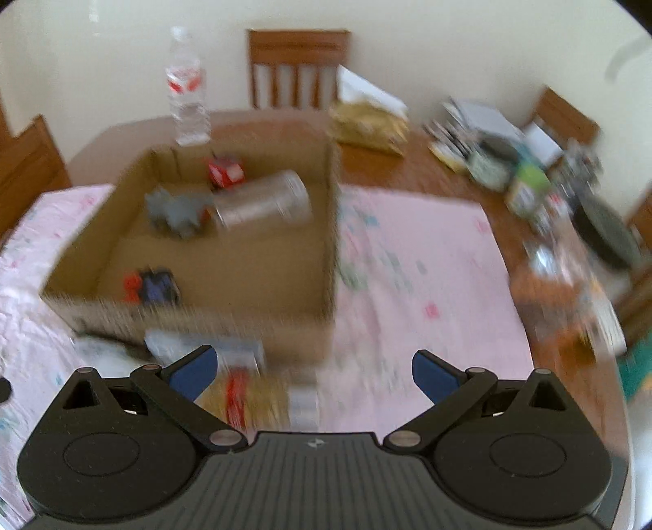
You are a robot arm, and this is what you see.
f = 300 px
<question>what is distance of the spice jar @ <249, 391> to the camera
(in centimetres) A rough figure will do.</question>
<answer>18cm</answer>
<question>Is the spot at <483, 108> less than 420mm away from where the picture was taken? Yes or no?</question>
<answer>No</answer>
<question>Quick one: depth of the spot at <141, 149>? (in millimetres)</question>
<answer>469mm</answer>
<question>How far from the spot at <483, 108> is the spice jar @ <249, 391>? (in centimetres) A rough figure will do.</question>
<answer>136cm</answer>
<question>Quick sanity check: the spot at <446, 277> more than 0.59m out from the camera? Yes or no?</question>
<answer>No</answer>
